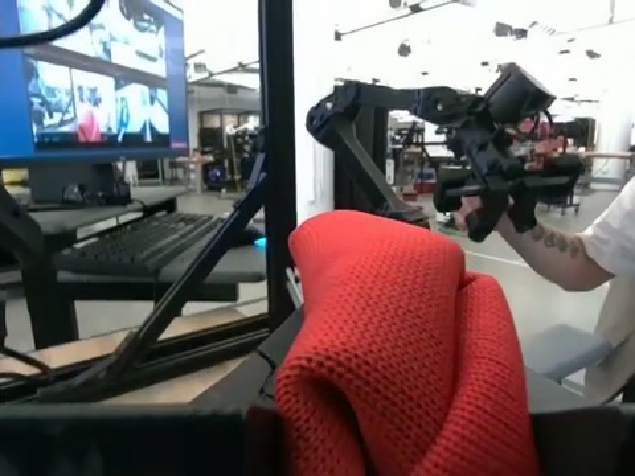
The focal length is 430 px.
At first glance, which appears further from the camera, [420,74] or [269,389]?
[420,74]

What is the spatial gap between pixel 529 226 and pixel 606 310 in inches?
14.67

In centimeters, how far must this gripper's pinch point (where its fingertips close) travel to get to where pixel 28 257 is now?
19.9

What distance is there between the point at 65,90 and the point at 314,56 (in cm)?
339.1

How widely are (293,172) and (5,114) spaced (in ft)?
1.629

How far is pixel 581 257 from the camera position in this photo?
2.304 feet

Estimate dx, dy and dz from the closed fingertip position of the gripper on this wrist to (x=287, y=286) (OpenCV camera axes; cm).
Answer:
(-5.3, 4.7, 48.5)

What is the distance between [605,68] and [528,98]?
535.8cm

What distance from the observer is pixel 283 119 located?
547 mm

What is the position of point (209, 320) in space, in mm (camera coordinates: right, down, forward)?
(-165, 127, 661)

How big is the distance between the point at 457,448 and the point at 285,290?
21.53 inches

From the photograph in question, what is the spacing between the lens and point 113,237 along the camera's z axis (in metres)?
0.800

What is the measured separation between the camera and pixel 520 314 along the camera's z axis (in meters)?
2.688

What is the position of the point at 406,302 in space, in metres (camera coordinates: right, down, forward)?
(0.014, 0.010, 0.066)

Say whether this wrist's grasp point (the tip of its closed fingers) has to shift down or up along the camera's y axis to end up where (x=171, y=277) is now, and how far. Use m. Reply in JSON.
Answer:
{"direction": "down", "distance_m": 0.044}

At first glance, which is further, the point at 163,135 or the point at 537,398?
the point at 163,135

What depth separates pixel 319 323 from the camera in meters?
0.063

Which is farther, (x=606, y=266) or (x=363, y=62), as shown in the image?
(x=363, y=62)

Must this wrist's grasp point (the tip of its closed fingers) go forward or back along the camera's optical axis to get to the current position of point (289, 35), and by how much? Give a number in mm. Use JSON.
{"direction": "forward", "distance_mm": 424}

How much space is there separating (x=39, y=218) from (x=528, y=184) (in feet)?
2.629

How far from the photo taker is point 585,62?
4.746m

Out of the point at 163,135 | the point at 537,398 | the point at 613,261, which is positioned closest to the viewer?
the point at 537,398

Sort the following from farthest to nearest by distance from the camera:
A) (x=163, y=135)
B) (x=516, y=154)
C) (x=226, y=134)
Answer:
(x=226, y=134), (x=163, y=135), (x=516, y=154)

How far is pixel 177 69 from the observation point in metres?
1.203

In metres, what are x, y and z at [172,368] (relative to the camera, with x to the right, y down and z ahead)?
(-0.176, 0.158, 0.521)

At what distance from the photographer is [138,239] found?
80.7 centimetres

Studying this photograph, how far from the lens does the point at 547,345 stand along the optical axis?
0.686m
